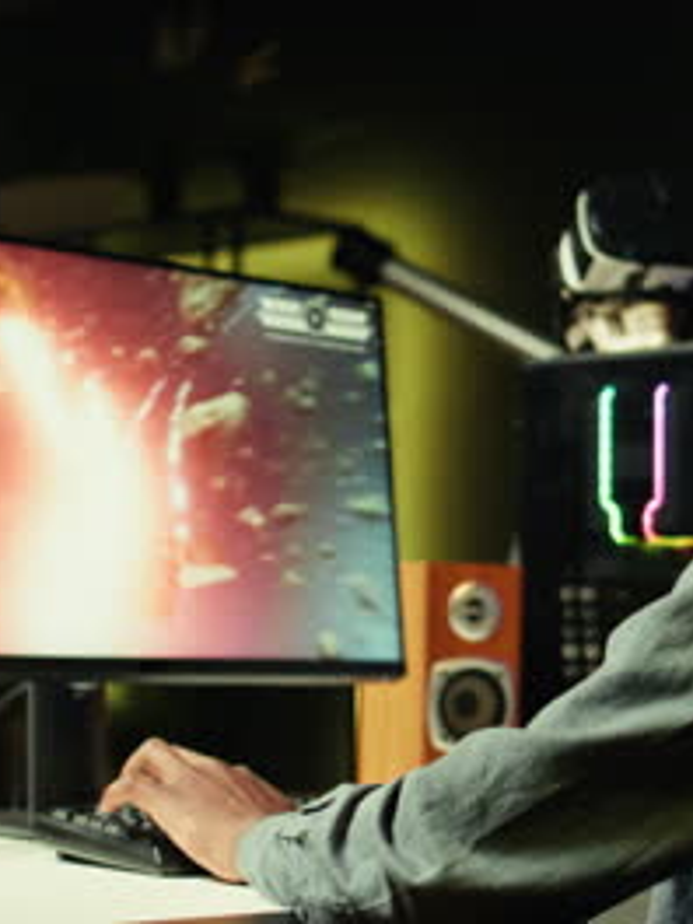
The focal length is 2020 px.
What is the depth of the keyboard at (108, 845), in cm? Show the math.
Edge pixels: (35, 838), (198, 866)
True size ≈ 11.7 cm
Apparent size = sqrt((198 - 35)^2 + (866 - 838)^2) = 165 px
Depth = focal length * true size / apparent size = 2020 * 11.7 / 165 = 143.2 cm
